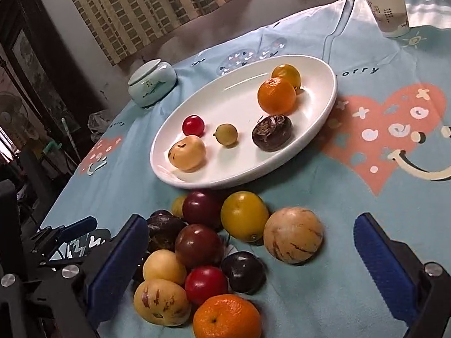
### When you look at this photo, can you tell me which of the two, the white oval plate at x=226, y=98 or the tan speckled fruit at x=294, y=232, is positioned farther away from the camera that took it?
the white oval plate

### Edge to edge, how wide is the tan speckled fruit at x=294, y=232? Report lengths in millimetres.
About 39 mm.

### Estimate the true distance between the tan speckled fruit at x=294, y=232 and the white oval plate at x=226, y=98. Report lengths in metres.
Straight line: 0.290 m.

